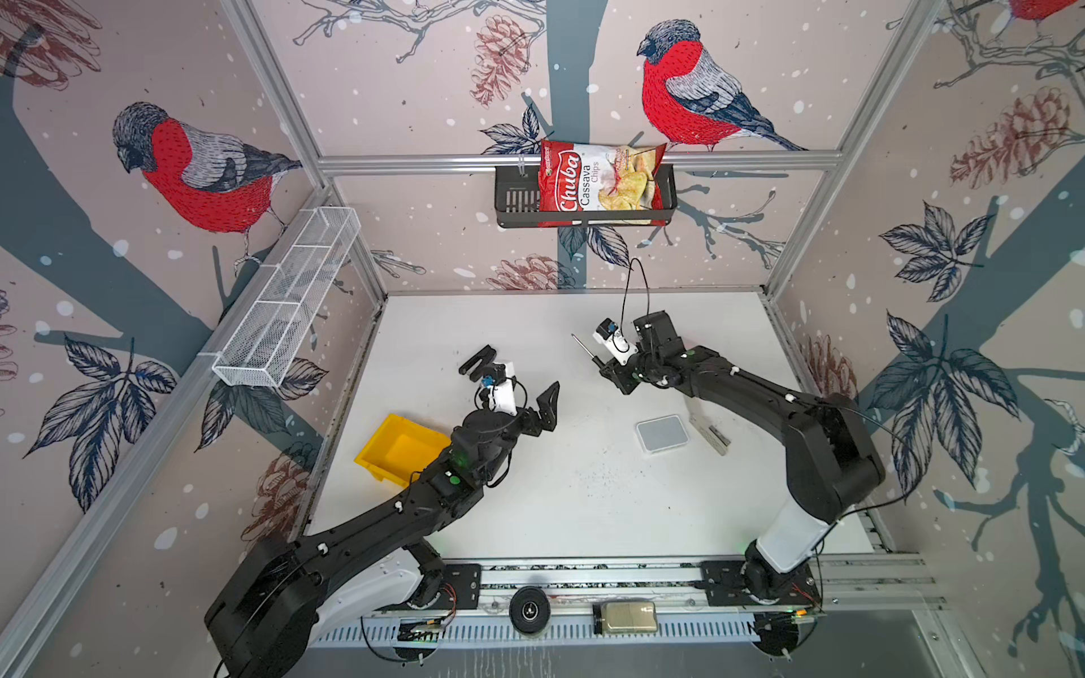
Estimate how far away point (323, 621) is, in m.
0.471
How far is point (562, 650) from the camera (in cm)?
69.3
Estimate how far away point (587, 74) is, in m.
0.841
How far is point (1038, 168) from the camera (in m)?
0.564
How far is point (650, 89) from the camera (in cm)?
86.8
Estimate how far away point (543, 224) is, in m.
0.929
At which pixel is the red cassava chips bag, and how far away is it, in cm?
(574, 176), 89.0 cm
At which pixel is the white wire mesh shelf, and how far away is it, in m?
(255, 350), 0.710 m
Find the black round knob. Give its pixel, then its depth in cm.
(529, 607), 63.0 cm
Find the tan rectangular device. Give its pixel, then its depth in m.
(632, 615), 0.686 m
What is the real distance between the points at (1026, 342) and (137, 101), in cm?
136.3
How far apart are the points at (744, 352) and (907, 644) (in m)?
0.618
